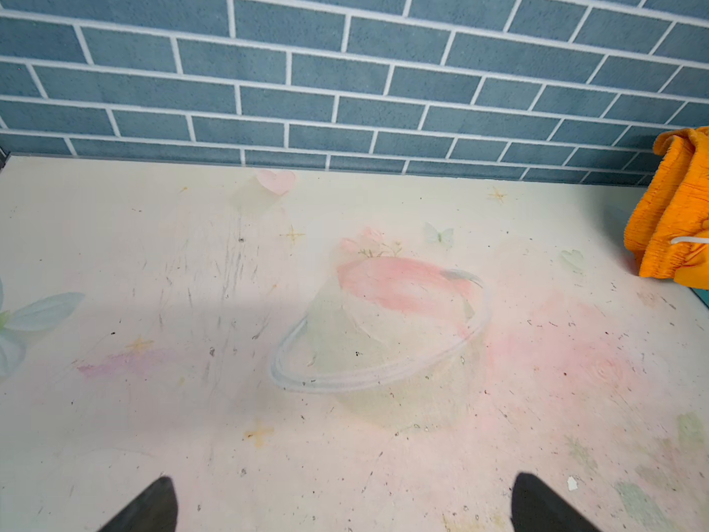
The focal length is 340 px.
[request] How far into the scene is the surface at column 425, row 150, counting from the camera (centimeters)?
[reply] Roughly 53.8 centimeters
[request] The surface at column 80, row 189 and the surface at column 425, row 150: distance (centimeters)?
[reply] Roughly 46.0 centimeters
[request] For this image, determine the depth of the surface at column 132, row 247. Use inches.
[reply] Roughly 14.4 inches
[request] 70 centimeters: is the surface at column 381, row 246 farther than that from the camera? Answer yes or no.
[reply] No
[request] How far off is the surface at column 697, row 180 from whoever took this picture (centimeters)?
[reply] Roughly 43.7 centimeters
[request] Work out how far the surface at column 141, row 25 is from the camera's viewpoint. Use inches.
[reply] Roughly 14.0 inches
